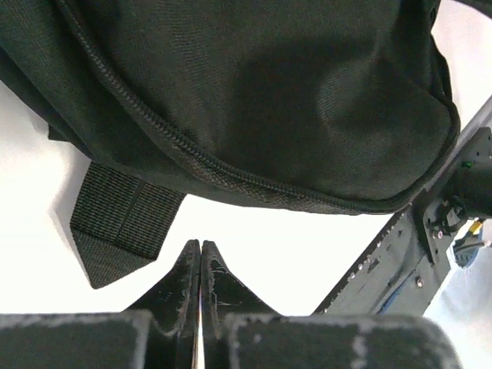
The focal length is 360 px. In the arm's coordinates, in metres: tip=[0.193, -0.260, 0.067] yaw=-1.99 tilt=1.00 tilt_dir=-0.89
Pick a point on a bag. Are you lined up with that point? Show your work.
Bag: pixel (262, 103)
Going straight down, the gripper lands at: (143, 235)
Gap right in the image ≈ 0.037 m
Gap up in the image ≈ 0.065 m
Image right, in the arm's axes = (cos(yaw), sin(yaw)) = (cos(-1.99), sin(-1.99)) = (-0.407, -0.913)
Image up, in the arm's axes = (-sin(yaw), cos(yaw)) = (0.913, -0.407)
Move = gap right * image right + gap up * image up = 0.037 * (-0.407, -0.913) + 0.065 * (0.913, -0.407) = (0.044, -0.060) m
Goal = tip + move = (0.193, -0.260) + (0.044, -0.060) = (0.237, -0.320) m
Length of the move = sqrt(0.044^2 + (-0.060)^2) = 0.074 m
Lined up (within 0.02 m)? 0.074 >= 0.02, so no
